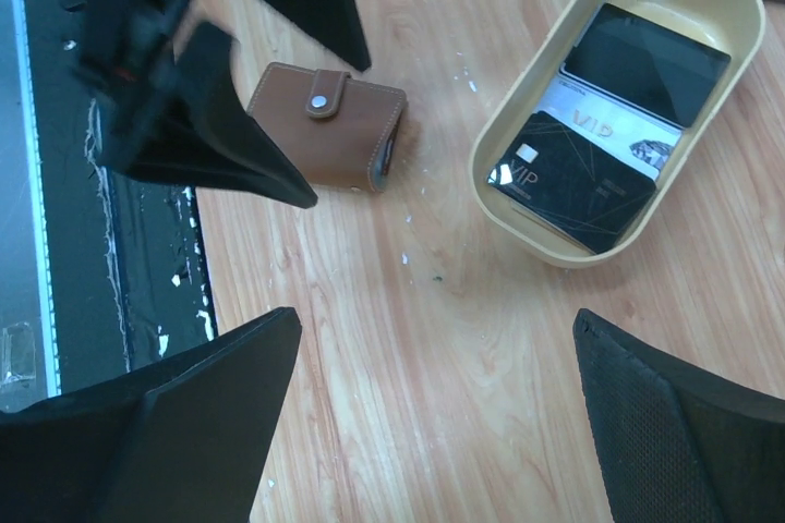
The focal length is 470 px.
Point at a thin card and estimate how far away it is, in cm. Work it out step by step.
Location: (625, 131)
Opposite edges: (547, 89), (668, 156)
Size in pixels = √((668 − 547)² + (156 − 89)²) = 138 px
Real size ≈ 8.5 cm
Depth = focal length × real size ÷ size in pixels = 470 × 8.5 ÷ 138 = 28.9 cm
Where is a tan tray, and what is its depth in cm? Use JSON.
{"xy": [724, 22], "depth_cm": 27.9}
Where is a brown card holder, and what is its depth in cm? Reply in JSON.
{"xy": [329, 114], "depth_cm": 29.8}
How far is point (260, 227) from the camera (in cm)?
32.4
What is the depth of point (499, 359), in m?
0.284
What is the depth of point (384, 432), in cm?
28.7
